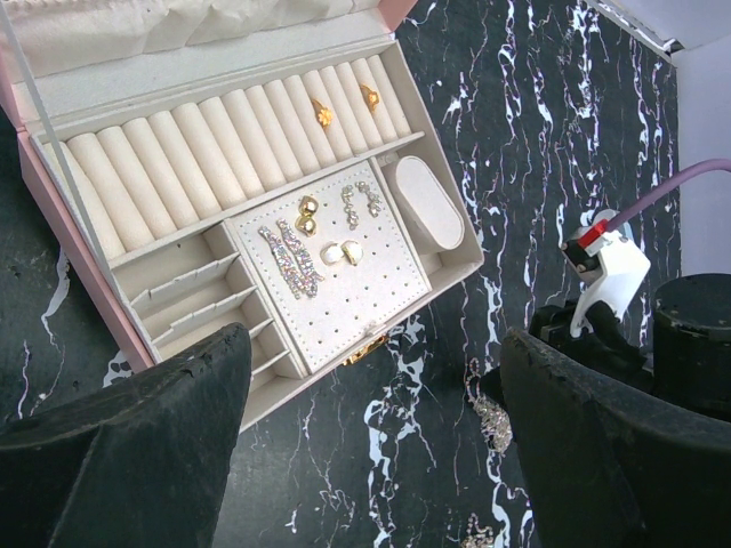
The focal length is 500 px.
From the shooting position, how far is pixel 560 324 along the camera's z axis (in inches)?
13.37

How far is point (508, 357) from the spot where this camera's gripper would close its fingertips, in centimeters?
4.0

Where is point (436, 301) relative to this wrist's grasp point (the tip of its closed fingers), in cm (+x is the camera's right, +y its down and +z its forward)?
(6.1, 0.6, 29.0)

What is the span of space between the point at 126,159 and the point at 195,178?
34mm

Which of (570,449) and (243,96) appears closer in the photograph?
(570,449)

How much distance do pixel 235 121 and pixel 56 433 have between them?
23.7 centimetres

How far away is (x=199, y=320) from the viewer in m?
0.26

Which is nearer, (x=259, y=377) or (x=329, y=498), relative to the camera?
(x=259, y=377)

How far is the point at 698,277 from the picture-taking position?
0.27m

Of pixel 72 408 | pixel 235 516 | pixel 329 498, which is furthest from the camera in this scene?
pixel 329 498

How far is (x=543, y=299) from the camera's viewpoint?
0.52 m

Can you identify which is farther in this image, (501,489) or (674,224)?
(674,224)

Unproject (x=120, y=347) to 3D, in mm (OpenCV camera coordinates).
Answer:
(-142, 43, 290)

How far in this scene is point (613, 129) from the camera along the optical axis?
62.9cm

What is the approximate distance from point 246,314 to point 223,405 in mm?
162

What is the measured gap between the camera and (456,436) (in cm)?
43.9

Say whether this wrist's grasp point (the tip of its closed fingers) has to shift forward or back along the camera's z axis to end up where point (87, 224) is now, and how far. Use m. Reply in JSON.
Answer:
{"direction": "forward", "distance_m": 0.051}

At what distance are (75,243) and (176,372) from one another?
6.08 inches

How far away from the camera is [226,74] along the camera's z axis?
0.879ft

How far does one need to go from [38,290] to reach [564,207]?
0.50 m

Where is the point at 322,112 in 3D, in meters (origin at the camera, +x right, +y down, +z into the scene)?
(-0.026, -0.099, 0.305)

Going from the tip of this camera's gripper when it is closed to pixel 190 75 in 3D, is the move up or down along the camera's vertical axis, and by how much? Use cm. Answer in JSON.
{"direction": "up", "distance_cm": 12.1}

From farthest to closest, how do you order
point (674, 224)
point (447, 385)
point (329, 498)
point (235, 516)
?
point (674, 224)
point (447, 385)
point (329, 498)
point (235, 516)

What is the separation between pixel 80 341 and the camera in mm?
289

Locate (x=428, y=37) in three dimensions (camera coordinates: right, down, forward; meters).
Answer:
(0.060, -0.222, 0.460)

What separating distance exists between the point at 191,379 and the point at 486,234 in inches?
16.21

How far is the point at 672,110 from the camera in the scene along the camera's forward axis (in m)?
0.72
